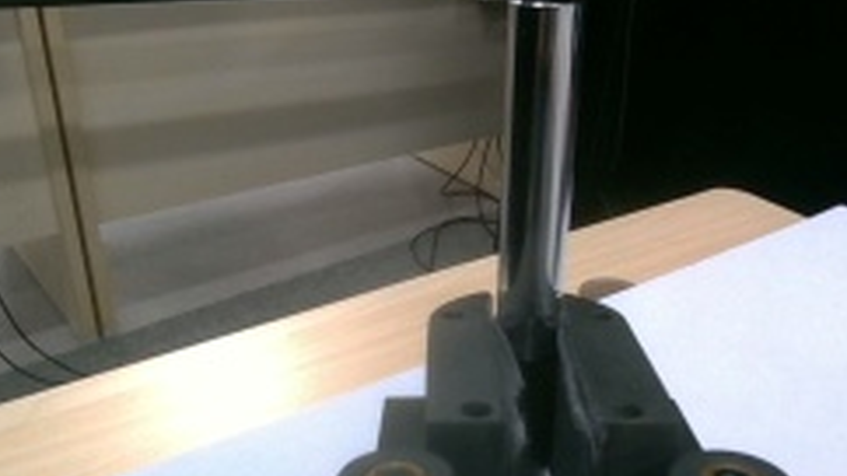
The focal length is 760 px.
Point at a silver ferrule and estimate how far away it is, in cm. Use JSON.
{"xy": [544, 22], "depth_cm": 8.4}
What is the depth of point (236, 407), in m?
0.381
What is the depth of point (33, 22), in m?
1.169
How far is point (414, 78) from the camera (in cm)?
173.9
